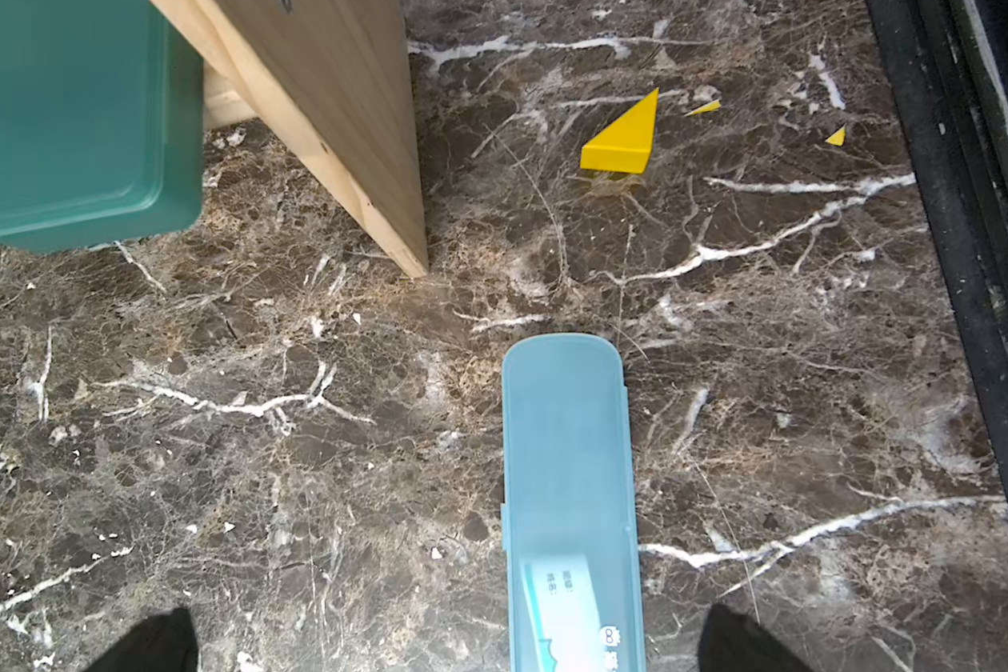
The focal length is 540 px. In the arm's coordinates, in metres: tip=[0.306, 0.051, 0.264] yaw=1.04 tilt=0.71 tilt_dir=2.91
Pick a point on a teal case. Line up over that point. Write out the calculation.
Teal case: at (567, 517)
Where the gripper would land: (538, 507)
Gap right in the picture: about 0.016 m
Gap up in the picture: about -0.005 m
Picture right, in the arm's axes = (cos(yaw), sin(yaw)) = (cos(1.04), sin(1.04)) = (0.506, 0.862)
Picture up, in the arm's axes = (-sin(yaw), cos(yaw)) = (-0.862, 0.506)
Move = gap right * picture right + gap up * picture up = 0.016 * (0.506, 0.862) + (-0.005) * (-0.862, 0.506) = (0.012, 0.011) m
Goal = tip + move = (0.306, 0.051) + (0.012, 0.011) = (0.318, 0.062) m
Length of the move = sqrt(0.012^2 + 0.011^2) = 0.016 m
Lined up already (within 0.02 m)? 0.016 < 0.02, so yes
